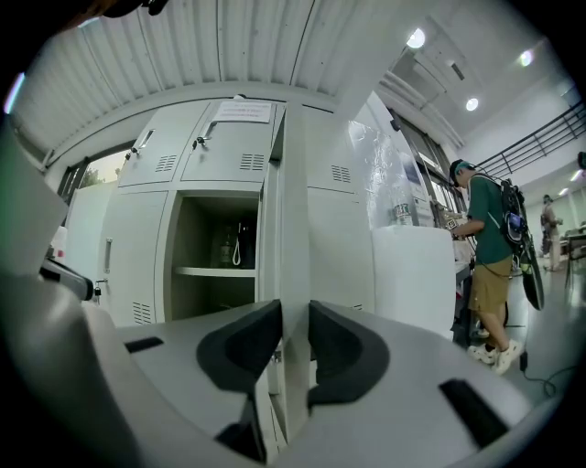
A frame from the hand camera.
<question>What's the depth of point (336, 265) in this frame?
a: 358mm b: 167mm</question>
<answer>a</answer>
<question>Depth check: is point (226, 125) in front of point (301, 173) from the camera's point of view?
a: No b: Yes</question>
<answer>a</answer>
<question>Depth reading at point (410, 157)?
a: 1394mm b: 357mm c: 706mm d: 181mm</question>
<answer>a</answer>
<question>Report the depth value at point (329, 221).
a: 383mm b: 543mm</question>
<answer>a</answer>
<question>So how far away from us is point (320, 195) in this picture?
a: 396mm b: 620mm</question>
<answer>a</answer>
<question>Checking: how far is point (330, 197) from my camera right now?
a: 1401mm b: 403mm c: 925mm d: 610mm</question>
<answer>b</answer>
<question>How far would I have to move to get from point (330, 197) to point (410, 157) in a straight line?
a: 1181mm b: 3287mm c: 5484mm d: 1971mm</question>
<answer>d</answer>
<question>Kindly provide the distance between point (301, 173) and point (226, 125).
a: 739mm b: 495mm</question>
<answer>b</answer>
